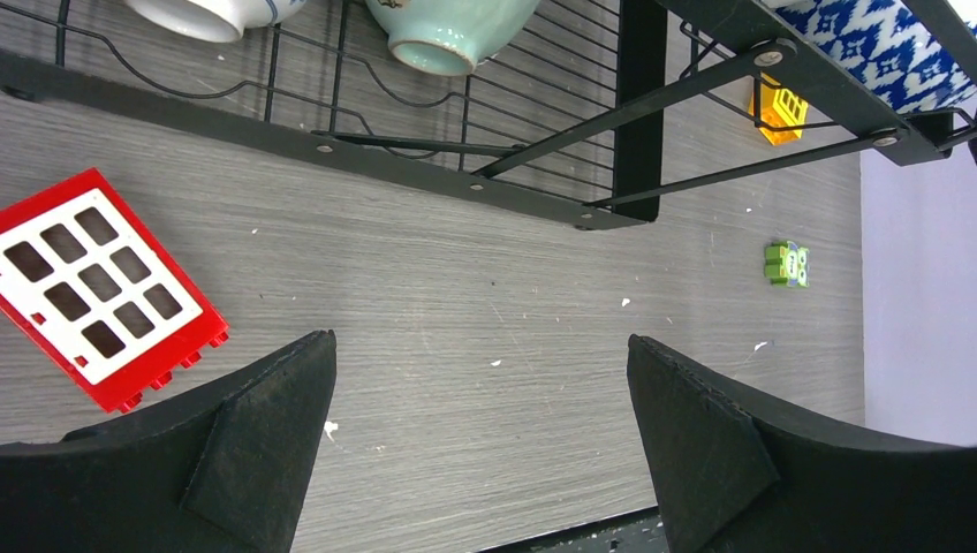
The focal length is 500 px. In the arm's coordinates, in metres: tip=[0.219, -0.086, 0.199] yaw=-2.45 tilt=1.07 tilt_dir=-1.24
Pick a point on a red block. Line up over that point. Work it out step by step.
Red block: pixel (98, 289)
Spot straight below the gripper: (315, 330)
Gap right in the image ≈ -0.106 m
Gap up in the image ≈ 0.019 m
Image right, in the arm's axes = (cos(yaw), sin(yaw)) = (cos(-2.45), sin(-2.45)) = (-0.770, -0.638)
Image up, in the arm's axes = (-sin(yaw), cos(yaw)) = (0.638, -0.770)
Move = gap right × image right + gap up × image up = -0.106 × (-0.770, -0.638) + 0.019 × (0.638, -0.770) = (0.094, 0.053) m
Goal = tip + move = (0.219, -0.086) + (0.094, 0.053) = (0.313, -0.033) m
Distance to move = √(0.094² + 0.053²) = 0.108 m
Lined up before moving (within 0.02 m)? 0.108 ≥ 0.02, so no
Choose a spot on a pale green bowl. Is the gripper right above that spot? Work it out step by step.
Pale green bowl: pixel (453, 28)
Spot straight below the gripper: (315, 330)
Gap right in the image ≈ 0.045 m
Gap up in the image ≈ 0.165 m
Image right, in the arm's axes = (cos(yaw), sin(yaw)) = (cos(-2.45), sin(-2.45)) = (-0.770, -0.638)
Image up, in the arm's axes = (-sin(yaw), cos(yaw)) = (0.638, -0.770)
Move = gap right × image right + gap up × image up = 0.045 × (-0.770, -0.638) + 0.165 × (0.638, -0.770) = (0.071, -0.156) m
Goal = tip + move = (0.219, -0.086) + (0.071, -0.156) = (0.290, -0.242) m
Distance to move = √(0.071² + (-0.156)²) = 0.171 m
Lined up (within 0.02 m)? 0.171 ≥ 0.02, so no
